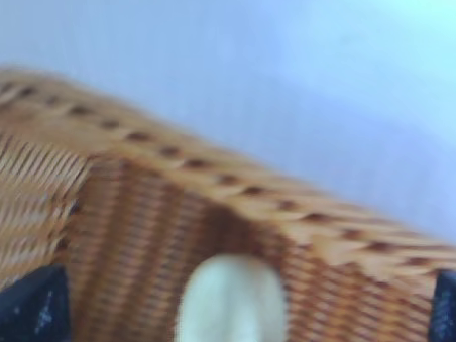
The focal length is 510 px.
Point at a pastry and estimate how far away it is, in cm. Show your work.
Position in the image: (230, 324)
Endpoints: (175, 326), (287, 326)
Size in pixels = 287 - 175 = 112 px
Real size ≈ 5.7 cm
Distance = focal length * real size / size in pixels = 510 * 5.7 / 112 = 26.0 cm
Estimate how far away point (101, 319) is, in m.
0.276
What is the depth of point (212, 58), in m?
0.260
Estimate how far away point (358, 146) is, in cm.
26.0
